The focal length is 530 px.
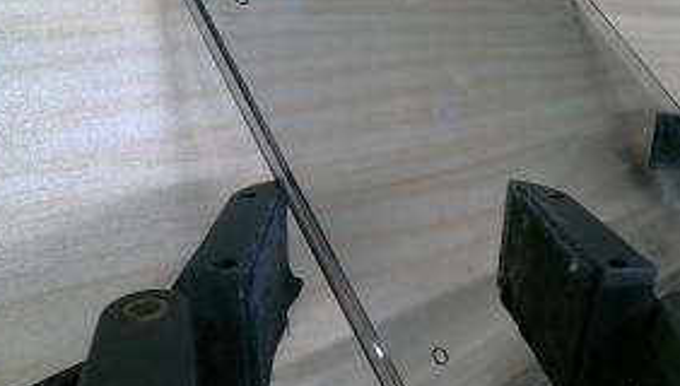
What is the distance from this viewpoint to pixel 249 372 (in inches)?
2.90

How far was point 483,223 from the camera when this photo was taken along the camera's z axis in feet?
0.53

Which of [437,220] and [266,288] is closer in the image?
[266,288]

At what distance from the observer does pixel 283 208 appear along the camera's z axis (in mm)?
101

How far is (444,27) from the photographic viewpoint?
174 mm

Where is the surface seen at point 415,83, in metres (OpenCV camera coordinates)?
(0.023, -0.033, 0.160)

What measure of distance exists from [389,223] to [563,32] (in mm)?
135

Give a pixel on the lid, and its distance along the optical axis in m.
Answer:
(430, 141), 0.157 m

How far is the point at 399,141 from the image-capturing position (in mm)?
149

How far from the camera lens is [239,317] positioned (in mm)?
71

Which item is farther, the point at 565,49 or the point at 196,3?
the point at 565,49

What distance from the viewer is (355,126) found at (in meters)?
0.14

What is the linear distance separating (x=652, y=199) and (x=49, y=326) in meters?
0.22

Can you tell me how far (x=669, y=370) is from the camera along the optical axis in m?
0.06

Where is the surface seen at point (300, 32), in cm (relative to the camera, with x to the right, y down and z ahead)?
(-1.0, -4.2, 14.0)

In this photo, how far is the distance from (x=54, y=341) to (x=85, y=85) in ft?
0.16

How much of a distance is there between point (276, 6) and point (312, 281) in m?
0.07

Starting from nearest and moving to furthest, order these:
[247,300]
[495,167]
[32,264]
[247,300]
[32,264]
[495,167]
